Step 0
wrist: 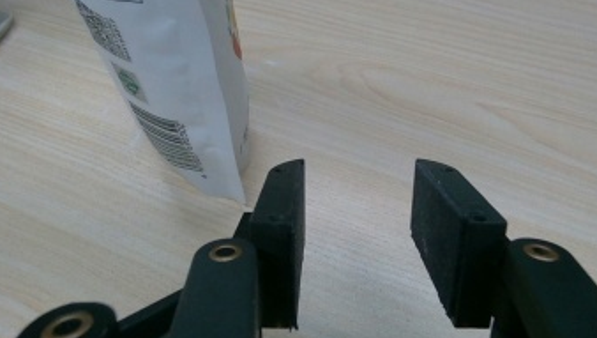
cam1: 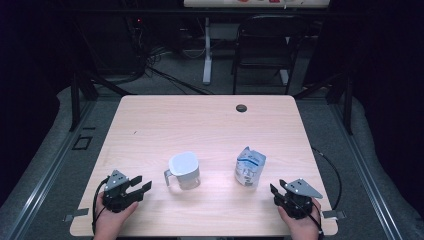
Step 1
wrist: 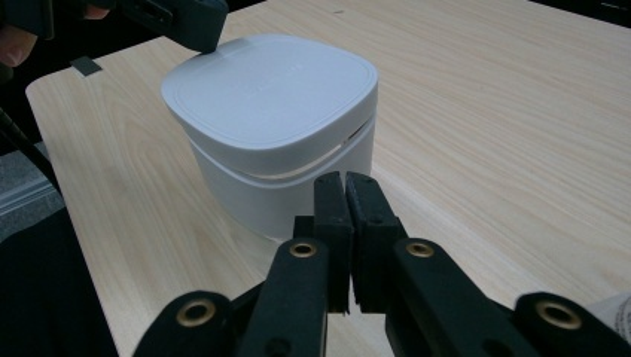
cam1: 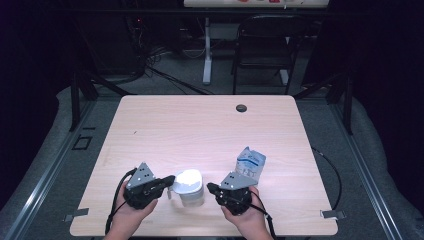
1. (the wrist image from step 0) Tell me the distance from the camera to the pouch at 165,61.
about 117 millimeters
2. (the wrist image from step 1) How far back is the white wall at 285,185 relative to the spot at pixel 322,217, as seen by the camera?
about 25 millimeters
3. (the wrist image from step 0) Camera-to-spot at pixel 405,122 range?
about 201 millimeters
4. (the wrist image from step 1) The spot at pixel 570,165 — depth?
about 247 millimeters
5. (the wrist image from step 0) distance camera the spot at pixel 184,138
about 145 millimeters
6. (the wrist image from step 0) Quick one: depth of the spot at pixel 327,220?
about 165 millimeters
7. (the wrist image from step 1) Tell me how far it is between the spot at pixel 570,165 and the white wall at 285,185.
about 252 millimeters
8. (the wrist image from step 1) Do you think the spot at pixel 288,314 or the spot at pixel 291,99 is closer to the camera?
the spot at pixel 288,314
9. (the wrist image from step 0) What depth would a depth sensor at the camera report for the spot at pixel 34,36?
about 252 millimeters
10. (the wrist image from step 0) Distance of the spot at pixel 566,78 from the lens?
about 224 millimeters
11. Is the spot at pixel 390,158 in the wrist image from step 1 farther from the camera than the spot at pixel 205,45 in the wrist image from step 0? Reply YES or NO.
YES
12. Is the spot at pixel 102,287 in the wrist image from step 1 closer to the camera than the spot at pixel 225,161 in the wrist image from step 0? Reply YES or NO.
NO
